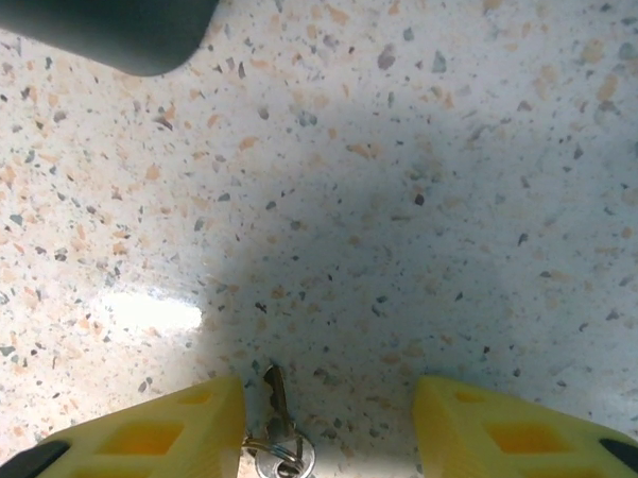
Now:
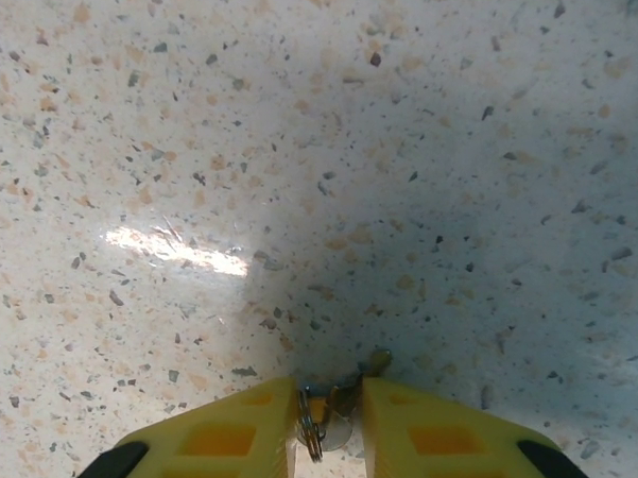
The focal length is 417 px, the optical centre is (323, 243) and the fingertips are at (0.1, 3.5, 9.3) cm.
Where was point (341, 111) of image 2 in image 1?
[390, 243]
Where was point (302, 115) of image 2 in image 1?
[354, 249]
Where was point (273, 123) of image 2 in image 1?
[328, 257]
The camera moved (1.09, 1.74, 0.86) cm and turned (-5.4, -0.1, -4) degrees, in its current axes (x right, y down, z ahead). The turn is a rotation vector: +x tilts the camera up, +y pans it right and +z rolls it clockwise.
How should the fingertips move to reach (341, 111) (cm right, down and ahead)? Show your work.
In image 1: (390, 243)
Lens distortion: small
Corrected for the turn = (390, 243) rotated by (5.4, 0.1, 4) degrees = (392, 208)
Disparity in y = 208 − 111 = 97 px
Pixels from centre = 208 − 243 = -35 px
Depth = (focal length × move down − pixels from centre × move ahead) / disparity = (417 × 1.74 − (-35) × 0.86) / 97 = (725.58 − (-30.1)) / 97 = 755.68 / 97 = 7.8 cm
Right of the camera = (x − centre x) × depth / focal length = (341 − 323) × 7.8 / 417 = 0.3 cm
Down from the camera = (y − centre y) × depth / focal length = (111 − 243) × 7.8 / 417 = -2.5 cm
From the fingertips = (right, down, depth) − fingertips = (0.3, -2.5, 7.8) − (0.1, 3.5, 9.3) = (0.2, -6.0, -1.5) cm
Between the fingers? no
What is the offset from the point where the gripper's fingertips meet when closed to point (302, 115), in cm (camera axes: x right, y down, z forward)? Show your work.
In image 1: (354, 249)
Lens distortion: small
Corrected for the turn = (354, 249) rotated by (5.4, 0.1, 4) degrees = (356, 212)
Disparity in y = 212 − 115 = 97 px
Pixels from centre = 212 − 243 = -31 px
Depth = (focal length × move down − pixels from centre × move ahead) / disparity = (417 × 1.74 − (-31) × 0.86) / 97 = (725.58 − (-26.66)) / 97 = 752.24 / 97 = 7.8 cm
Right of the camera = (x − centre x) × depth / focal length = (302 − 323) × 7.8 / 417 = -0.4 cm
Down from the camera = (y − centre y) × depth / focal length = (115 − 243) × 7.8 / 417 = -2.4 cm
From the fingertips = (right, down, depth) − fingertips = (-0.4, -2.4, 7.8) − (0.1, 3.5, 9.3) = (-0.5, -5.9, -1.5) cm
Between the fingers? no
